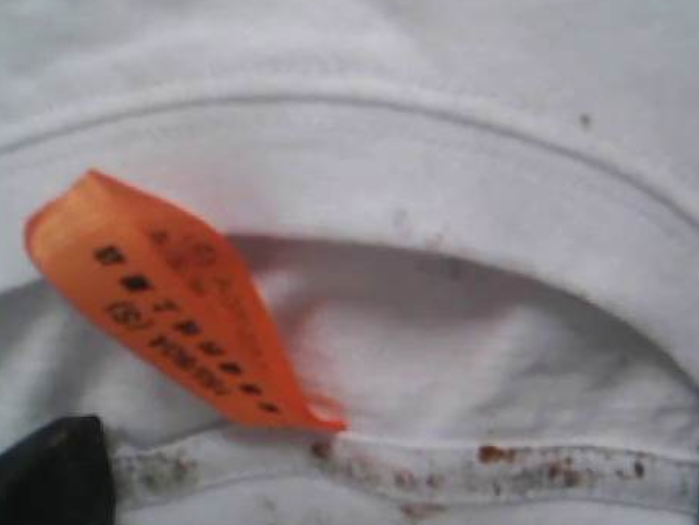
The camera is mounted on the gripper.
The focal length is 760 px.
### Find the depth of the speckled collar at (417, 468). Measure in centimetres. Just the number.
11.8

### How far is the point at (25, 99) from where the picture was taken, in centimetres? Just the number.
10.2

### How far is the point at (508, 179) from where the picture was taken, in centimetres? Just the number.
10.4

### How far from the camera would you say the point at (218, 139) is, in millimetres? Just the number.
101

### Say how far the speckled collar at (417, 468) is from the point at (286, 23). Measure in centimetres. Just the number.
6.8

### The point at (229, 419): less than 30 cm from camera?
Yes.

